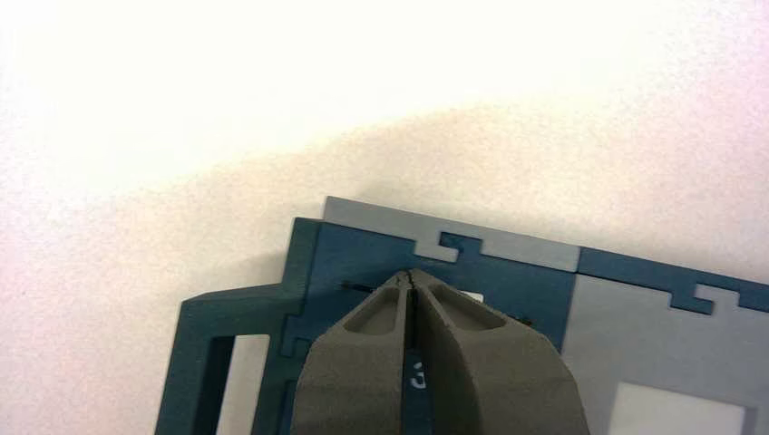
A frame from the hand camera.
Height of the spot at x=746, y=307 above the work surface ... 3.4 inches
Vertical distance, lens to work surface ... 9.3 inches
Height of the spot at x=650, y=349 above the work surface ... 3.4 inches
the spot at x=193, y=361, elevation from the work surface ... 3.4 inches
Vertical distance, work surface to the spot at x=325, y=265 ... 3.4 inches
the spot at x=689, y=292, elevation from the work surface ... 3.4 inches
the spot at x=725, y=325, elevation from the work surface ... 3.4 inches
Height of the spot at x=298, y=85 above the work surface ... 0.0 inches
